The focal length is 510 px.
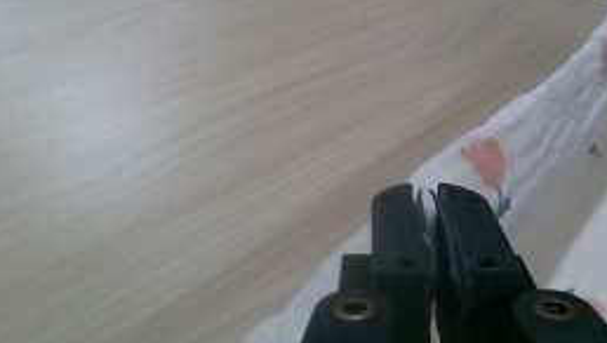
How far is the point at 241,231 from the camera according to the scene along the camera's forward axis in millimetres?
239

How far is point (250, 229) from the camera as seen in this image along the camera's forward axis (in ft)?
0.790

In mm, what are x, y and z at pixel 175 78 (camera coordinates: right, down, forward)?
(-75, -56, 325)

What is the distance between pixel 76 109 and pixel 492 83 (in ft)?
0.874

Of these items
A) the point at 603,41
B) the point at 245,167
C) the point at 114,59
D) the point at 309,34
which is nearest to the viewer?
the point at 603,41

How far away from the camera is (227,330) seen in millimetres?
202

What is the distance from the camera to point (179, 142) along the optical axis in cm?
28.1

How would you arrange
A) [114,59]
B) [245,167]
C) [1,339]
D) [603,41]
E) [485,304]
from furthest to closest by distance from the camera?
1. [114,59]
2. [245,167]
3. [603,41]
4. [1,339]
5. [485,304]

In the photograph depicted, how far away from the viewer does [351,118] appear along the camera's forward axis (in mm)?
311

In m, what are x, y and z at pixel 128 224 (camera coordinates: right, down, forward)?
(-0.076, 0.024, 0.238)

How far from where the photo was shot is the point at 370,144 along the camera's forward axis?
0.965 ft

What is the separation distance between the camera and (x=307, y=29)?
0.389 metres

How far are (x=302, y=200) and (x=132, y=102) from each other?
11.8cm

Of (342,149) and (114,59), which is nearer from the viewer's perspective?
(342,149)

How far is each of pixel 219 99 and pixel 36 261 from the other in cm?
13.5

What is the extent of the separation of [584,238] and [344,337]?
9.07 inches

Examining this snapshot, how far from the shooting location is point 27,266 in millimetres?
218

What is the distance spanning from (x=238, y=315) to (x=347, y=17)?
27.8 cm

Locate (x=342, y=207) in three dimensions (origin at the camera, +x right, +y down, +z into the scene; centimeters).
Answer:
(2.0, 1.8, 25.5)

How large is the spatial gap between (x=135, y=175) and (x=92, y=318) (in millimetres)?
79

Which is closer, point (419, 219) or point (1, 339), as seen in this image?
point (419, 219)

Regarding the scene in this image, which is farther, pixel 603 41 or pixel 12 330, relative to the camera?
pixel 603 41

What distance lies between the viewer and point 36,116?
0.944ft
